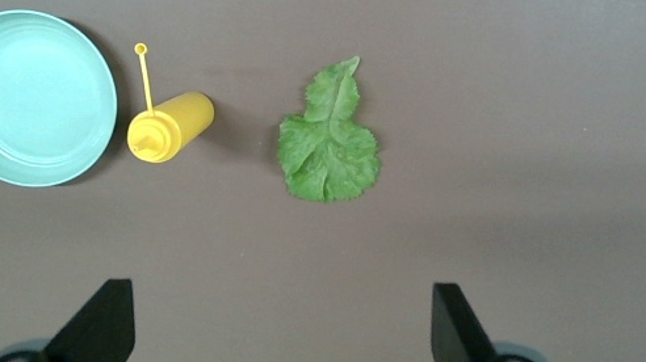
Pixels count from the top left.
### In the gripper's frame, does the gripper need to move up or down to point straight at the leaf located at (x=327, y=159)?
Down

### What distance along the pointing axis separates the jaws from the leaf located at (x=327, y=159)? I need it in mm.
416 millimetres

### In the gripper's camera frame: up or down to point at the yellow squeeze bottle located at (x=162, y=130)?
Up

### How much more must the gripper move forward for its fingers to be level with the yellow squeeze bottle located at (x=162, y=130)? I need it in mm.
276 millimetres

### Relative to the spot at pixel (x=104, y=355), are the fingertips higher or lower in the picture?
Higher

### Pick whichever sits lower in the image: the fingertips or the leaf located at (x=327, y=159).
The fingertips

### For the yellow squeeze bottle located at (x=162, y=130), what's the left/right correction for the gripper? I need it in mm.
Left 123 millimetres

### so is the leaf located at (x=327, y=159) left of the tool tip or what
No

